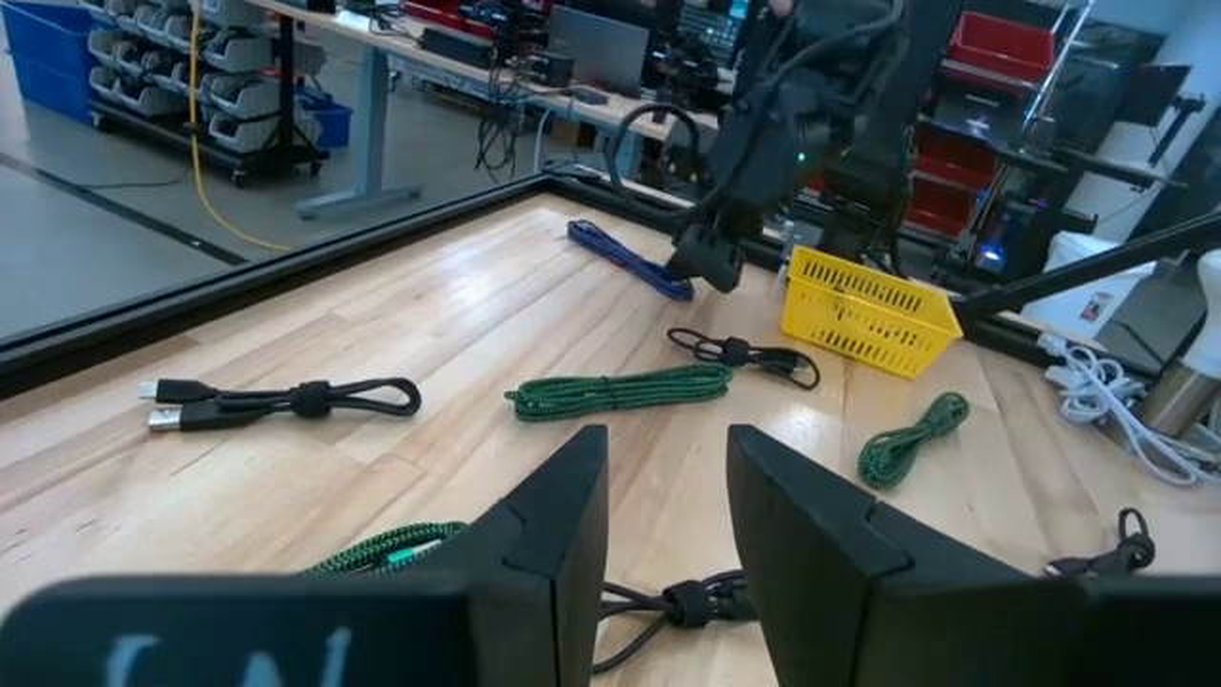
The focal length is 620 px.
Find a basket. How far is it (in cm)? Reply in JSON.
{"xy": [867, 313], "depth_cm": 53.2}
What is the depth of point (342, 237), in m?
0.487
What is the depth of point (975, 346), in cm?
66.9
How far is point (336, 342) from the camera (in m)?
0.387
